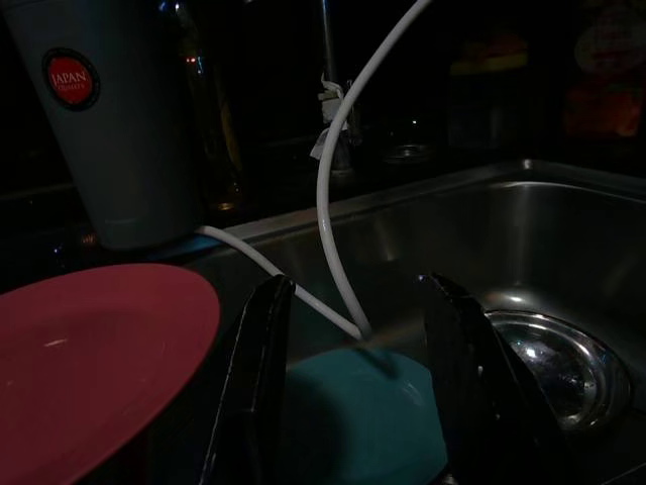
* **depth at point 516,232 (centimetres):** 53
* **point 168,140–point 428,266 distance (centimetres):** 33
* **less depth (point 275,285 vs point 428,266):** point 275,285
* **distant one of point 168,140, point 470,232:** point 470,232
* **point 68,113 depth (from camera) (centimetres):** 34
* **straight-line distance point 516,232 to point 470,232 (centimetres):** 6
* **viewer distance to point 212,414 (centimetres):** 6
